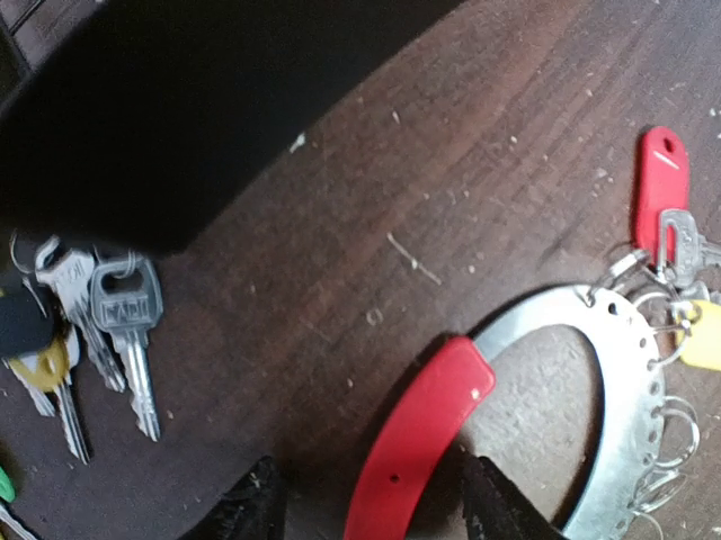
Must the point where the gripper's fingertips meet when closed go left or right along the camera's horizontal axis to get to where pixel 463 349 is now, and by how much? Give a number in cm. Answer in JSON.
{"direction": "right", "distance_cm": 2.2}

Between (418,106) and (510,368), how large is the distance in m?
0.076

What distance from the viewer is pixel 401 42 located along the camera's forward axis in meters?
0.090

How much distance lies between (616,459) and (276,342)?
11.3 cm

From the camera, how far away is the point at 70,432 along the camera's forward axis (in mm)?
92

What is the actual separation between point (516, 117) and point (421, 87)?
0.029 metres

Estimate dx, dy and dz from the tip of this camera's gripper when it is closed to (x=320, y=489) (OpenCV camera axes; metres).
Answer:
(-0.015, 0.006, 0.002)

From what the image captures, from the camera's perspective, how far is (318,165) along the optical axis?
0.096m

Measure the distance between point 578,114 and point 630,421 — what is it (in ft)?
0.322

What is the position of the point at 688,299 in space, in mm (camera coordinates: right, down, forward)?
(107, 6, 97)

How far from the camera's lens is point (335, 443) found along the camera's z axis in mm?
95

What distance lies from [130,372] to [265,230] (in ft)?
0.192

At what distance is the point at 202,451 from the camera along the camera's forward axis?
9.5 centimetres

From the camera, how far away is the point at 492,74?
9.7 centimetres

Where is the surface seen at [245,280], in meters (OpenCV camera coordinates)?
(-0.033, 0.000, 0.095)

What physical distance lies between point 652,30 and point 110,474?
0.256 metres

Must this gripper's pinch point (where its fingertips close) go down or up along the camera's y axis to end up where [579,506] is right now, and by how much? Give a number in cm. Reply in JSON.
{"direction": "down", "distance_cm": 2.2}

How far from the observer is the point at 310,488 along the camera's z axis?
0.312 ft

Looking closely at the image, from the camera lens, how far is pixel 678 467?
97 millimetres

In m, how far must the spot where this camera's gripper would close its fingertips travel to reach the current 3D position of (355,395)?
0.023

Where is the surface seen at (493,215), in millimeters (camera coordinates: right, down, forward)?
(33, -18, 97)

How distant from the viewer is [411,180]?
0.096m
